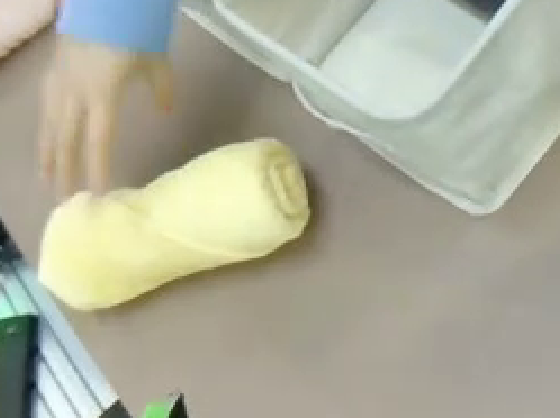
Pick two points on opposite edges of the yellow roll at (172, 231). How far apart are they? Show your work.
Actual span: about 7.7 cm
Edges: (156, 181), (187, 274)
Span in the image = sqrt((187 - 156)^2 + (274 - 181)^2) = 98 px
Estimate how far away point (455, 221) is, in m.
0.57
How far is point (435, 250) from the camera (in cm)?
56.9
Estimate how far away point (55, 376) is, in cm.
86.4
